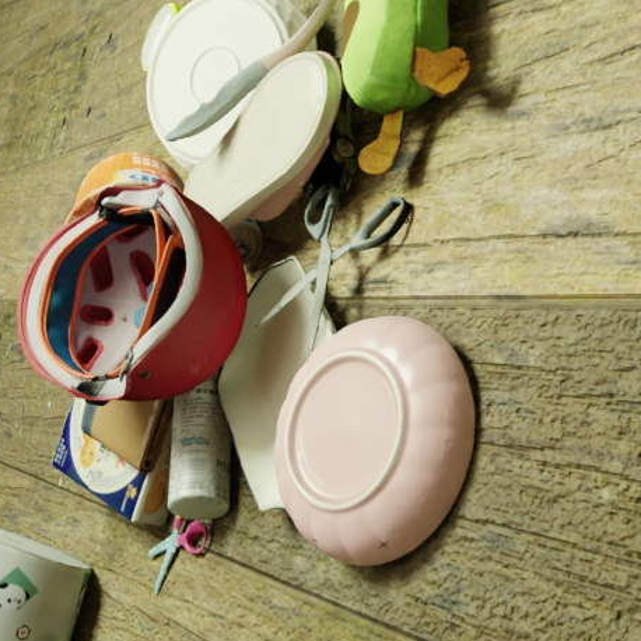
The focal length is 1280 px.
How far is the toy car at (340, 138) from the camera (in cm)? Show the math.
Edge pixels: (342, 85), (306, 194)
True size across the view ≈ 10.8 cm
Size in the image = √((342 − 306)² + (194 − 85)²) = 115 px
Depth = focal length × true size ÷ size in the image = 1280 × 10.8 ÷ 115 = 120.2 cm
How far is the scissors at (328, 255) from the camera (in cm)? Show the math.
Edge pixels: (407, 199), (302, 347)
True size across the view ≈ 15.6 cm
Size in the image = √((407 − 302)² + (347 − 199)²) = 181 px
Depth = focal length × true size ÷ size in the image = 1280 × 15.6 ÷ 181 = 110.3 cm
